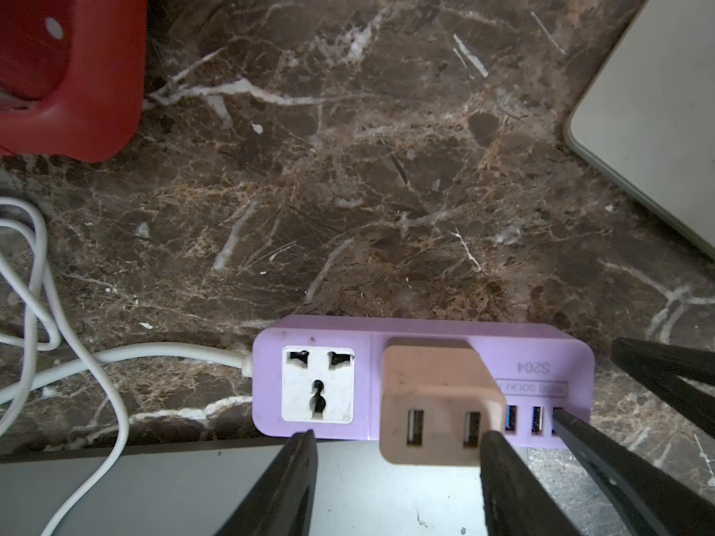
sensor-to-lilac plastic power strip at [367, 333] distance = 14.2 cm
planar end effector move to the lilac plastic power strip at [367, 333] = 1.2 cm to the left, 0.1 cm up
